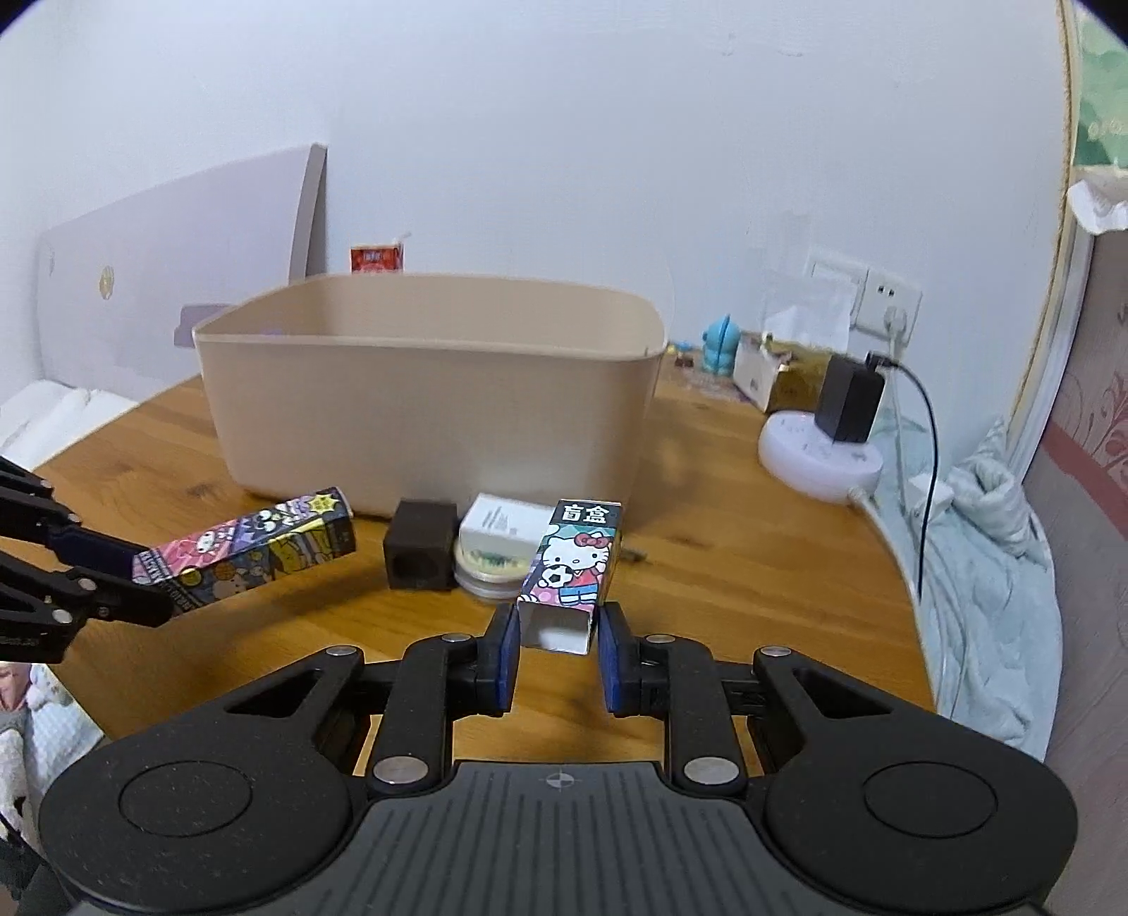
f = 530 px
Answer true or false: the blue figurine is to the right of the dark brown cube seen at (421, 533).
True
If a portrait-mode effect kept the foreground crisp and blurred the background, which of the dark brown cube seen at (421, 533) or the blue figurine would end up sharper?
The dark brown cube
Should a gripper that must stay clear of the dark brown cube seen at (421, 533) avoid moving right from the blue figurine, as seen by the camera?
No
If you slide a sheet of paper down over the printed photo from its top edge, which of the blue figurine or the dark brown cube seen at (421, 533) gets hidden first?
The blue figurine
